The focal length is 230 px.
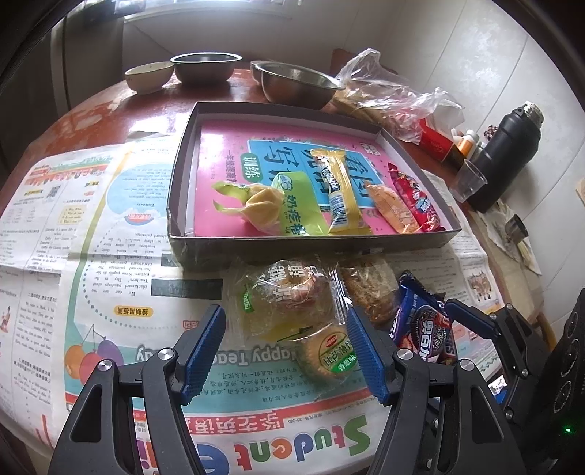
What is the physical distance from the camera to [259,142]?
0.251 m

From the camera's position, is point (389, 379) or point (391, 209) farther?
point (391, 209)

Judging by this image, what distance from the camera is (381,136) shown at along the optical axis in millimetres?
330

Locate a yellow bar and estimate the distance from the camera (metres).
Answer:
(336, 190), 0.190 metres

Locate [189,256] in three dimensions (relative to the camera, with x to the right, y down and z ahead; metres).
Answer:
(-0.064, 0.004, 0.138)

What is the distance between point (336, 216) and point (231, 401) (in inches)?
6.29

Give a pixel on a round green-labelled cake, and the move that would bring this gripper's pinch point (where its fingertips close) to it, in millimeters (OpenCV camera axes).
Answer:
(329,356), offset (25, 28, -8)

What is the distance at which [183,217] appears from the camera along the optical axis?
15.8 cm

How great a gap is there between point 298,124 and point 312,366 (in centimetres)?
31.0

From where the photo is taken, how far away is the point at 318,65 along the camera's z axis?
1005 millimetres

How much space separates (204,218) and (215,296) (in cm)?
6.1

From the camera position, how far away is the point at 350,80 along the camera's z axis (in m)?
0.345

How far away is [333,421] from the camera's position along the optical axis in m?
0.119

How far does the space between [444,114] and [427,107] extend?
16.5 cm

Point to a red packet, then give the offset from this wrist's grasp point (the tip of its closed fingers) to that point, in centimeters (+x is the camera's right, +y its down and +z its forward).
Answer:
[415, 197], offset (15.3, -9.8, 10.4)

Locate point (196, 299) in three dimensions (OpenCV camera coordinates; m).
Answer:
(-0.062, 0.034, 0.143)

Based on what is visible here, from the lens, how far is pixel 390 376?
66 millimetres

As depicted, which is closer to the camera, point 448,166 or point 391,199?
point 391,199

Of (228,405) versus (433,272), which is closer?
(228,405)

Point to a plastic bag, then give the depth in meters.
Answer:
(388, 99), 0.323 meters

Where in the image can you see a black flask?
(508,154)

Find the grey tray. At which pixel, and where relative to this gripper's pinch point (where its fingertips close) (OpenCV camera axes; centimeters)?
[293, 243], offset (0.4, -3.9, 1.6)

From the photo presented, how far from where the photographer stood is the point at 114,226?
15.3cm
